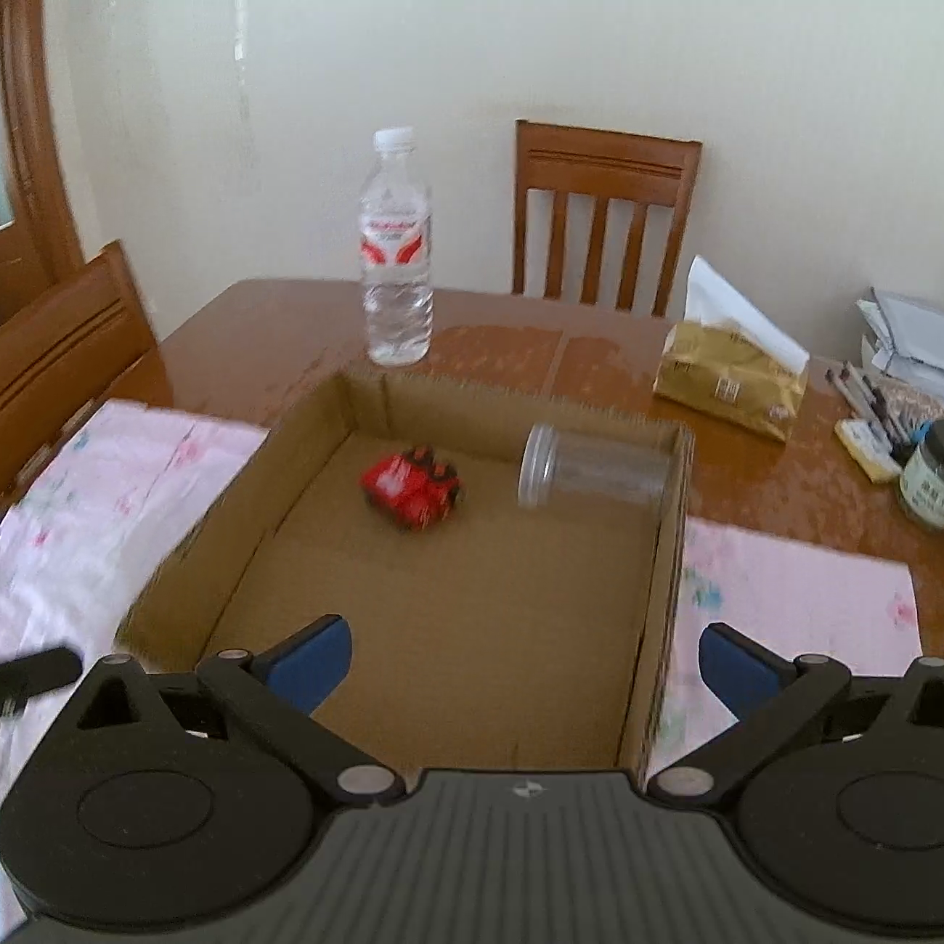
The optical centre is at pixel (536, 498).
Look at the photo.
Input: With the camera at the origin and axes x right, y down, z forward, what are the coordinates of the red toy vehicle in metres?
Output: (-0.069, -0.002, 0.327)
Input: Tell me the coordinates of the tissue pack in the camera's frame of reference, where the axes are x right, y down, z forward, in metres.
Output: (0.174, -0.107, 0.425)
